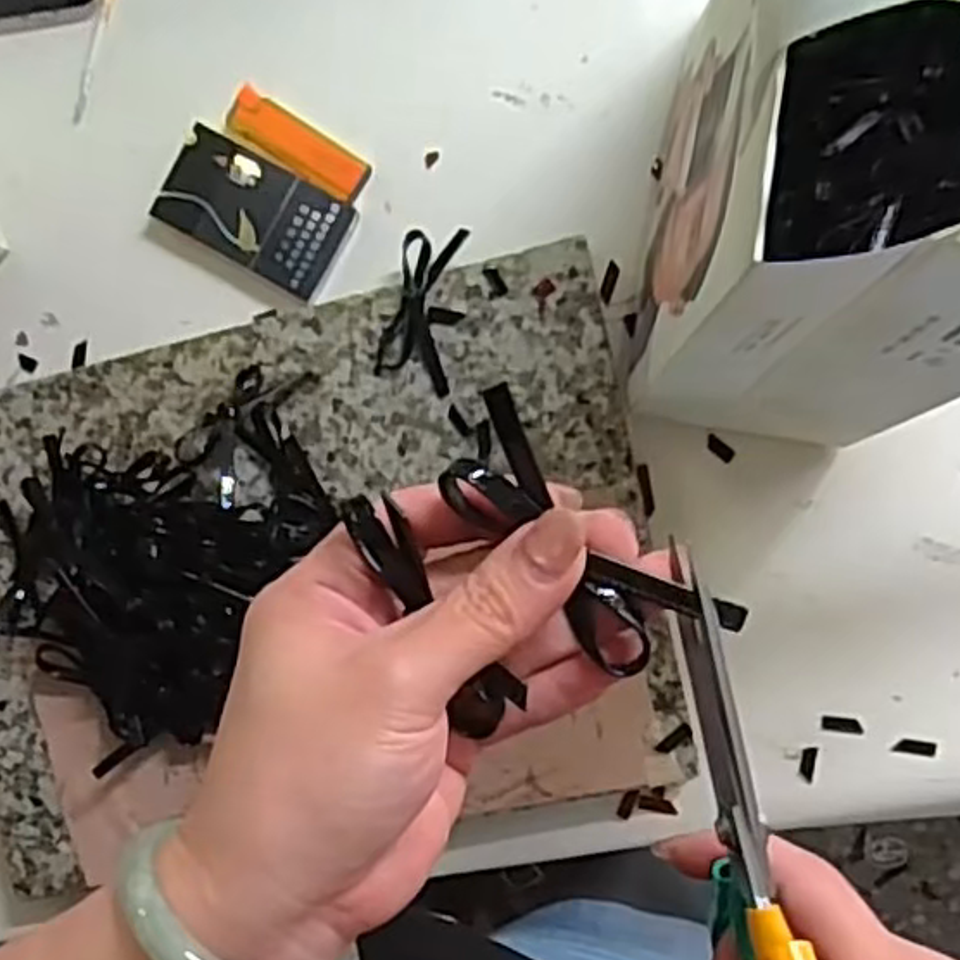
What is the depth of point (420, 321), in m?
0.540
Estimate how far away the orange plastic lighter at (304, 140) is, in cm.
56.7
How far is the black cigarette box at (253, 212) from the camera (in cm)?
56.7
